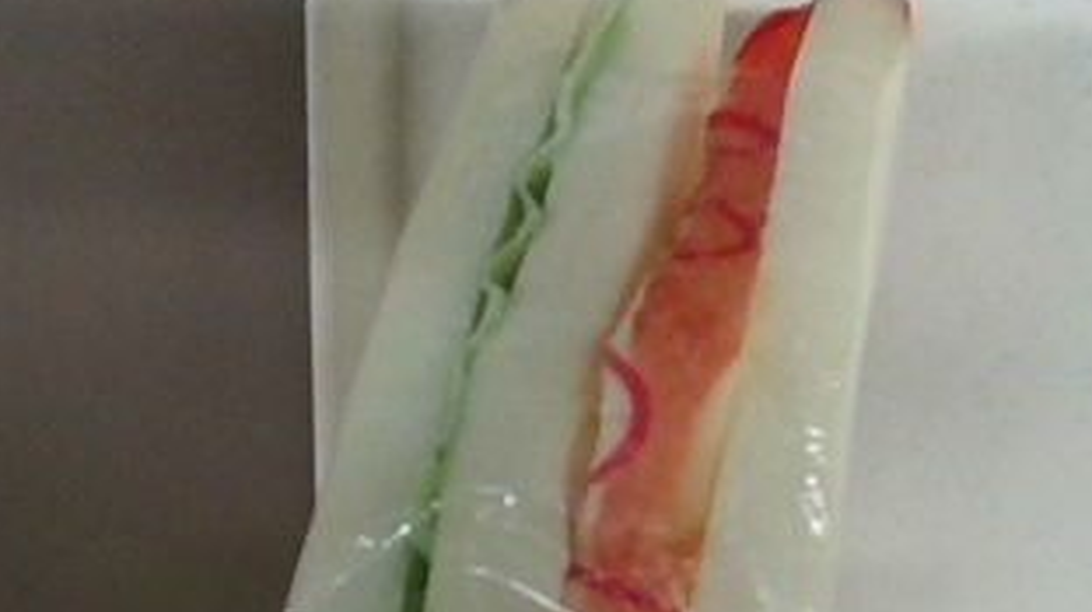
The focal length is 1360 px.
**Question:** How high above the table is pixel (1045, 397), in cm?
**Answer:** approximately 0.0 cm

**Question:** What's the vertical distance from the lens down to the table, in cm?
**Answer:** approximately 21.1 cm

